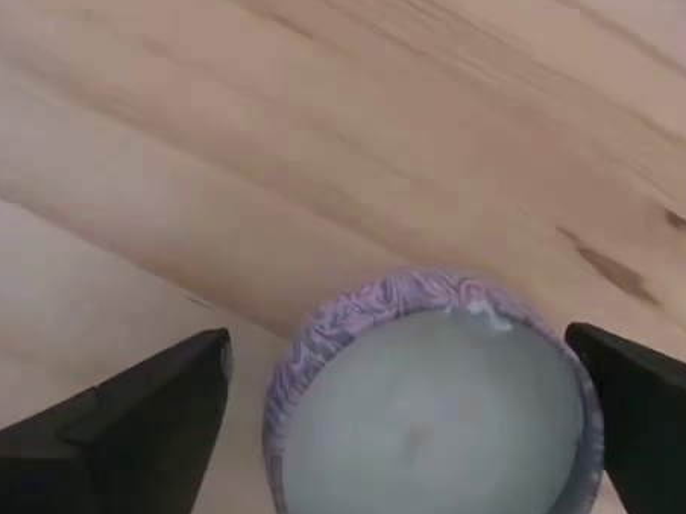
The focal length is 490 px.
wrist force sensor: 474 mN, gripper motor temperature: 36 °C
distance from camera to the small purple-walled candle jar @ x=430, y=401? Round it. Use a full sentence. The distance between the camera and the small purple-walled candle jar @ x=430, y=401 comes out to 9cm.
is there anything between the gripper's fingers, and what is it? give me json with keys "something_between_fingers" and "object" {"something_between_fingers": true, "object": "a round container with a patterned wall"}
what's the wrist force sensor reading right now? the wrist force sensor reads 474 mN.
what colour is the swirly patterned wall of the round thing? purple with paler swirls
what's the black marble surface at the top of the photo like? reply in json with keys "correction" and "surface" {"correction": "it isn't black marble", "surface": "light wood with visible grain and a few dark knots"}
